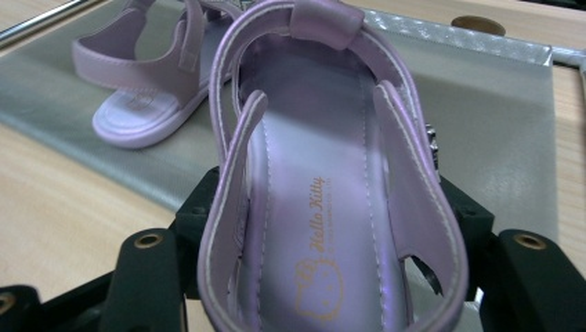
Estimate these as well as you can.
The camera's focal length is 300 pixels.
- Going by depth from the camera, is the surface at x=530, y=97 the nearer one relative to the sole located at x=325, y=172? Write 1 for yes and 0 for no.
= 0
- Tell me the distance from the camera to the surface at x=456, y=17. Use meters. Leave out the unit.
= 0.300
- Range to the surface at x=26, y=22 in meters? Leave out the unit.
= 0.291
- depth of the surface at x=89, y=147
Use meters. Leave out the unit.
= 0.189
